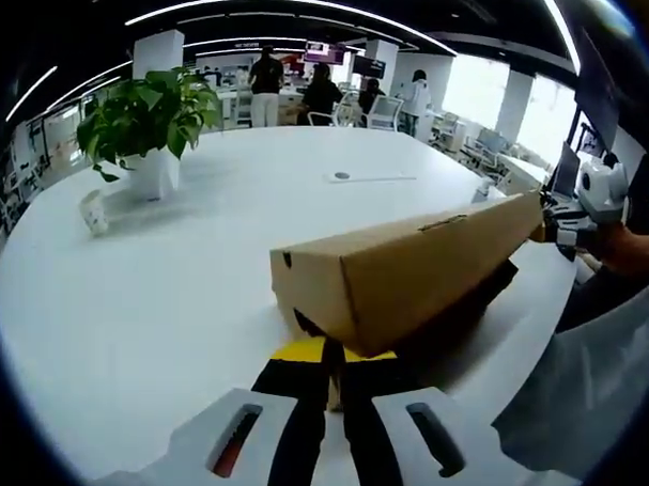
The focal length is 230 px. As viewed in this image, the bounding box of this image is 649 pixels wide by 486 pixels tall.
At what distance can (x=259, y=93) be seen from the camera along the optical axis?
2.211 m

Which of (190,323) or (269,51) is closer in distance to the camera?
(190,323)

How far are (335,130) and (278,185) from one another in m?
0.631

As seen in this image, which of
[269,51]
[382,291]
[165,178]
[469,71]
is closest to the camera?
[382,291]

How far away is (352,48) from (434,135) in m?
4.456

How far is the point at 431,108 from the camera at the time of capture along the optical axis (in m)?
3.431

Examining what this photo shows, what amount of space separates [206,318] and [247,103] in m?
3.032

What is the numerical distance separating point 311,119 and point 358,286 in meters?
2.758

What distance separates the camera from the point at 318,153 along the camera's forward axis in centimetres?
69.3

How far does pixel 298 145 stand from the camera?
739 millimetres

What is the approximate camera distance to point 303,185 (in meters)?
0.510

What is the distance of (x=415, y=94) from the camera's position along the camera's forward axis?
2.821 m

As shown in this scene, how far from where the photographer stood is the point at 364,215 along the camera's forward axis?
441mm

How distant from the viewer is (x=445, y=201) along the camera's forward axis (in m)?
0.543

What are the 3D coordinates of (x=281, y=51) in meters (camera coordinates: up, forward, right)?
(5.022, 4.289, -1.214)

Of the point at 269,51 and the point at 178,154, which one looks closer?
the point at 178,154

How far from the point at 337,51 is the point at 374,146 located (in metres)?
2.937

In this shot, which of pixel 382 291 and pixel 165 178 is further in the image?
pixel 165 178

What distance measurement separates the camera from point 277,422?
1.94 inches

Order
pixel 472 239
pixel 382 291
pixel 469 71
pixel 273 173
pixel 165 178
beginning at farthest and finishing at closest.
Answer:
pixel 469 71 > pixel 273 173 > pixel 165 178 > pixel 472 239 > pixel 382 291

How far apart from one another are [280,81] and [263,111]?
442 millimetres

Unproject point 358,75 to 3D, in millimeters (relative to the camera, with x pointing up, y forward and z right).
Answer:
(3101, 3301, 594)

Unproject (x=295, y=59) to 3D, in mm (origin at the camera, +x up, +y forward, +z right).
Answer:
(4939, 4569, -857)
